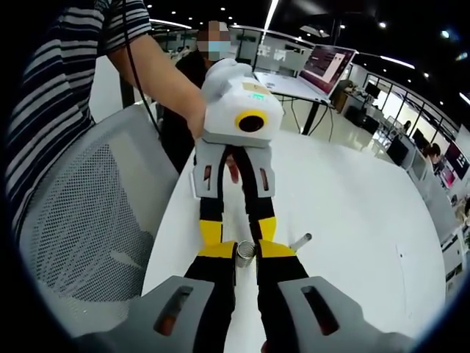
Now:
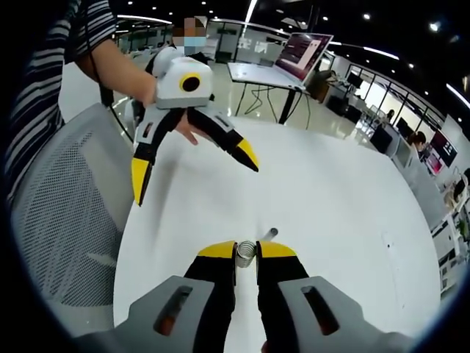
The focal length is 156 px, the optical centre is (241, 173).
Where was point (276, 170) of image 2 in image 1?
[304, 182]
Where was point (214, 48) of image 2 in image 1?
[234, 55]
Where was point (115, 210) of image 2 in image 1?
[149, 213]
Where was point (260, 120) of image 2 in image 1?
[286, 131]
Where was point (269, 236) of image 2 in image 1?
[302, 241]
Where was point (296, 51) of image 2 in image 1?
[320, 63]
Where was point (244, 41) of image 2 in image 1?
[263, 48]
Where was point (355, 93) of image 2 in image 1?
[373, 103]
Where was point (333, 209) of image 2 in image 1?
[354, 220]
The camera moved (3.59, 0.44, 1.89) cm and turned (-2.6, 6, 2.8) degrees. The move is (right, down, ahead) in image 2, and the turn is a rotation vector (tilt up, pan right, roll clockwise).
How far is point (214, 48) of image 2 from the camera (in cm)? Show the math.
Match in image 1: (234, 55)
Lens distortion: too large to triangulate
Depth by eye ≈ 379.2 cm
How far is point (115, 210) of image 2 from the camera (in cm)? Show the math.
Match in image 1: (149, 213)
Lens distortion: too large to triangulate
Depth by eye ≈ 19.8 cm
